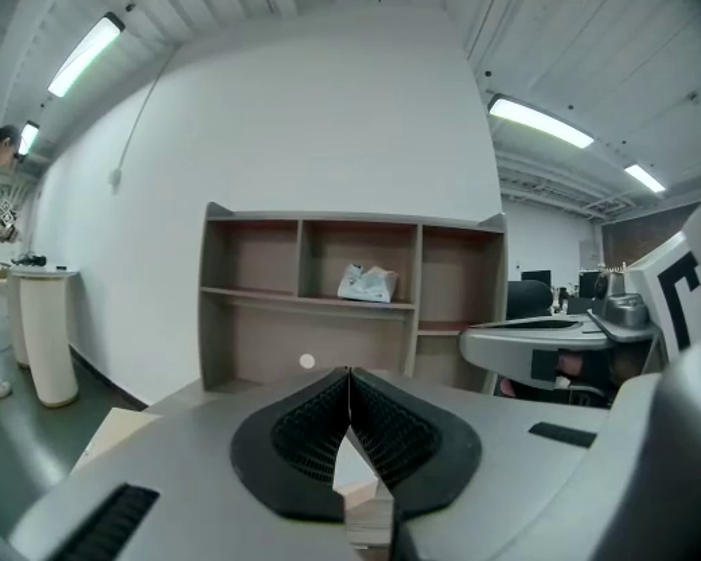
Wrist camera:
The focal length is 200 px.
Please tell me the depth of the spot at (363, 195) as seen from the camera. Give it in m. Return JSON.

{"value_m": 0.630}

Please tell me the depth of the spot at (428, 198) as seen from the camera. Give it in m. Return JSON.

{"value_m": 0.616}

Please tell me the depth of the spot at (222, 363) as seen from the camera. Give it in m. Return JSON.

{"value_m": 0.620}

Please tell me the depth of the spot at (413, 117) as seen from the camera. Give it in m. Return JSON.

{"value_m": 0.610}

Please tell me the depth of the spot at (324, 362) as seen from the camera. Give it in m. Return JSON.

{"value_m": 0.642}

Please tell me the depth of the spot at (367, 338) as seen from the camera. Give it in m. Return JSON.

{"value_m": 0.632}

